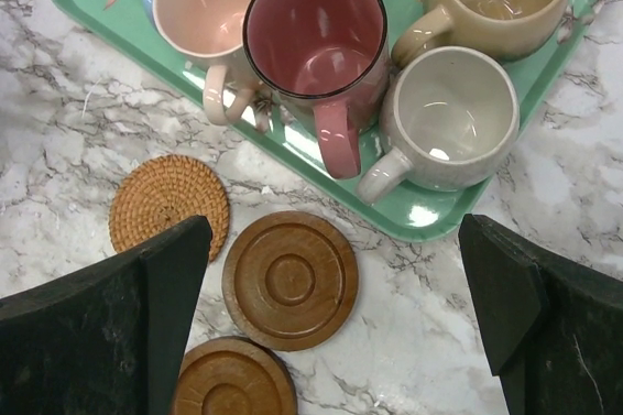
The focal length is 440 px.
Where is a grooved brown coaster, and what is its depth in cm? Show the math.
Location: (290, 272)
Endpoints: (290, 211), (290, 350)
Apparent span = 350 - 211 = 139 px
Real span ≈ 10.8 cm
Distance from the camera = focal length * real span / apparent span = 440 * 10.8 / 139 = 34.2 cm
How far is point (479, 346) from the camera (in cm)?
33.2
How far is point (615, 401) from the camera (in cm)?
6.7
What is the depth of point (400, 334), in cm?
33.9
